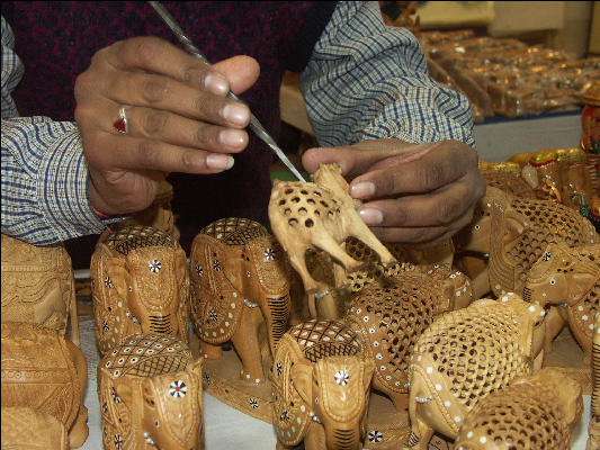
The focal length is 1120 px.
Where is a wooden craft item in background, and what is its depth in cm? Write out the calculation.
Location: (239, 290)
Endpoints: (232, 217), (247, 380)
Apparent size = sqrt((247 - 232)^2 + (380 - 217)^2) = 164 px
Physical size: about 10.0 cm
Depth = focal length * physical size / apparent size = 1120 * 10.0 / 164 = 68.3 cm
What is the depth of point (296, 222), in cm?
52.4
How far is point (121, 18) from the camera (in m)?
0.717
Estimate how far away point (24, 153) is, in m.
0.594
